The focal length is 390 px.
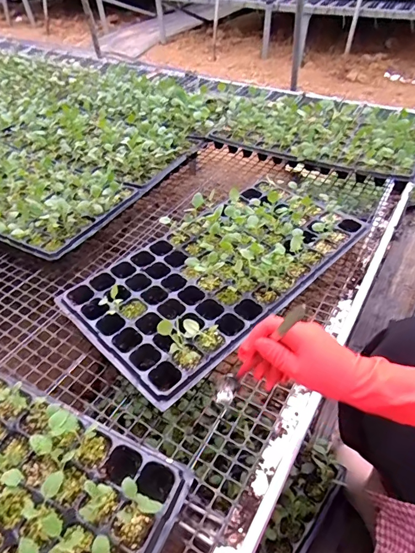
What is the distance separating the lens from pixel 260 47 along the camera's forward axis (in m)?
2.452

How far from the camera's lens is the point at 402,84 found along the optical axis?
7.785 ft

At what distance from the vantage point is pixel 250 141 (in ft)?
3.344

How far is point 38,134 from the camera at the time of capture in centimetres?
97.9

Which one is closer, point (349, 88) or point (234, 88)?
point (234, 88)

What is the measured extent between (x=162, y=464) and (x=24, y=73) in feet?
4.384

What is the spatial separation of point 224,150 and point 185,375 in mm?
714

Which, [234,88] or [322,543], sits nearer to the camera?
[322,543]

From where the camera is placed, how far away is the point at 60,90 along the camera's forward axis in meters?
1.194

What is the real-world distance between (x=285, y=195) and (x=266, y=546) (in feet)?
2.218

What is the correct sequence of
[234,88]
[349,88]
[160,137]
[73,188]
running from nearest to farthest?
[73,188] → [160,137] → [234,88] → [349,88]

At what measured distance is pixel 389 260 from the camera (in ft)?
4.288

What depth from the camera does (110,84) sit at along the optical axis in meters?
1.190

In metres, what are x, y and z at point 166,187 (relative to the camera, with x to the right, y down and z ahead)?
(-0.100, -0.216, 0.955)

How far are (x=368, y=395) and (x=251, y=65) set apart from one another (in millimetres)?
2551

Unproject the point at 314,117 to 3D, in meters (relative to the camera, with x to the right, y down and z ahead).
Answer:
(0.288, -0.428, 1.062)

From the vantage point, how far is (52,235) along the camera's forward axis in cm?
75.0

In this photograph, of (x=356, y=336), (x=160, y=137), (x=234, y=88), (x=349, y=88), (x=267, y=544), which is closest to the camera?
(x=267, y=544)

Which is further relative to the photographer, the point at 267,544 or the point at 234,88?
the point at 234,88

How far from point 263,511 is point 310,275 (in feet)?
1.209

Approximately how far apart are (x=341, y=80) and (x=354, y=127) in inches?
62.01

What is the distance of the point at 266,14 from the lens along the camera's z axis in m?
2.304

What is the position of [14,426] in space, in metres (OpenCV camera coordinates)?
(-0.240, 0.187, 0.489)
